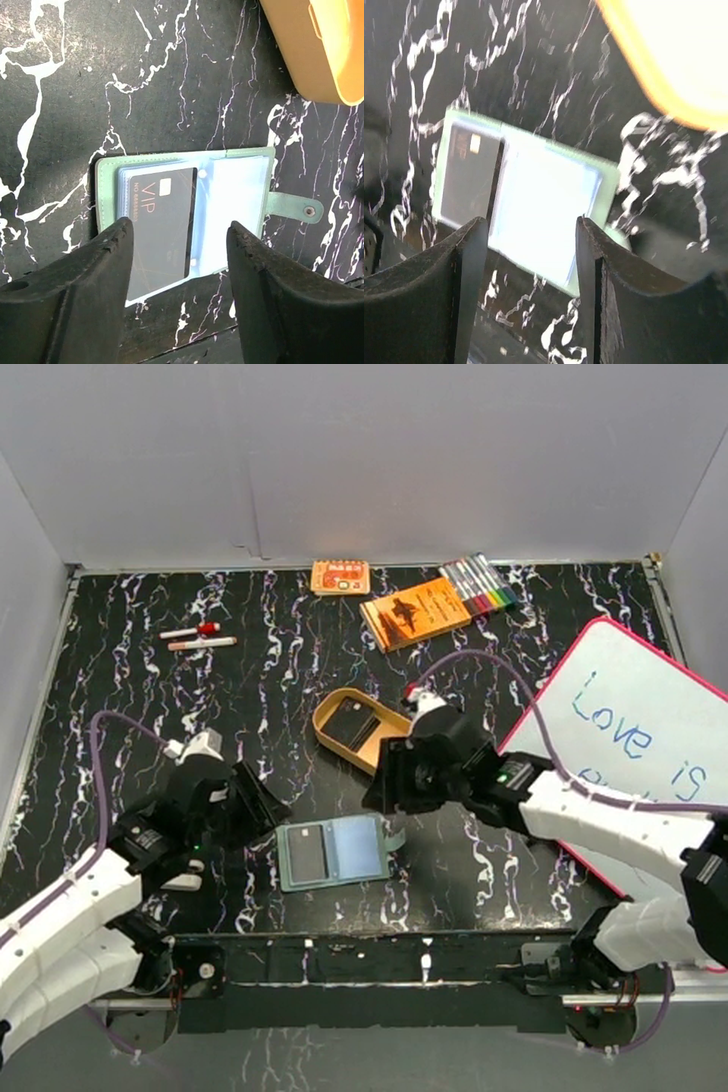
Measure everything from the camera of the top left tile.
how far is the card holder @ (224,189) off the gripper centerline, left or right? Right 3.3 centimeters.
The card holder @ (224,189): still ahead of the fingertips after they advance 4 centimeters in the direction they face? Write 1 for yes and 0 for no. 1
